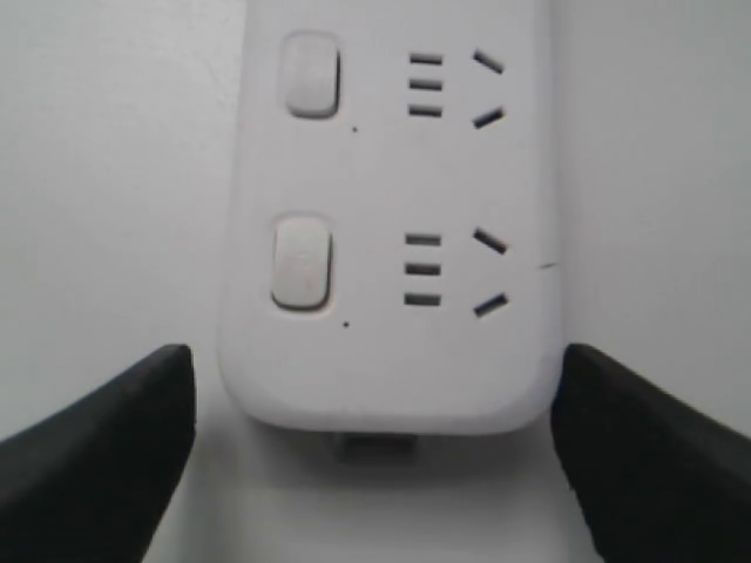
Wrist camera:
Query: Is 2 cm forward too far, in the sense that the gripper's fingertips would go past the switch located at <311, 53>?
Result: No.
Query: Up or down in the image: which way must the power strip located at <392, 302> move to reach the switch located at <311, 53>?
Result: up
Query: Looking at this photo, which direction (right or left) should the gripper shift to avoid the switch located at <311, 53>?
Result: right
